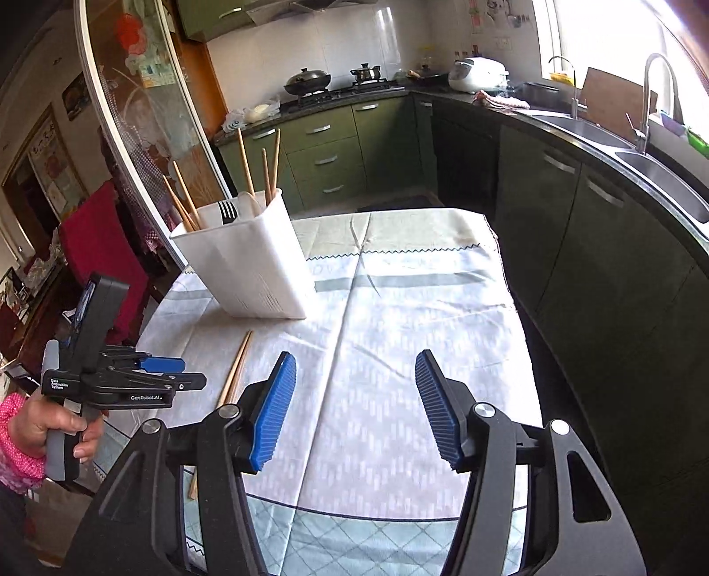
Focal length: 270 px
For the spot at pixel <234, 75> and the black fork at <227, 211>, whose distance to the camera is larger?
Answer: the spot at pixel <234, 75>
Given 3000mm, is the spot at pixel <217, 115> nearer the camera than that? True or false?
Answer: true
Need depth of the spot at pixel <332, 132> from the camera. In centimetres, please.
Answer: 149.3cm
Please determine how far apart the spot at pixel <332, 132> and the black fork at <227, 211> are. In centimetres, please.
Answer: 149.2cm
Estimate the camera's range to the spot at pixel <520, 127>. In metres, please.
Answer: 0.642m
